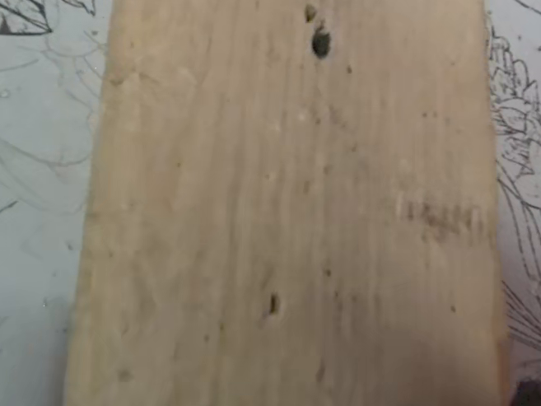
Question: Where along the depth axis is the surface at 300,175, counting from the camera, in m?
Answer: 0.103 m.

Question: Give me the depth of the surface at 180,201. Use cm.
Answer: 9.8 cm.

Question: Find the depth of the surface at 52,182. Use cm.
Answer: 13.5 cm.

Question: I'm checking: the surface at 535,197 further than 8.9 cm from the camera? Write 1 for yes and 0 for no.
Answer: 1

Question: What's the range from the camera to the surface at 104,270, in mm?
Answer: 95 mm.

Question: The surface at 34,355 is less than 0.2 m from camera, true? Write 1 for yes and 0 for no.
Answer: 1

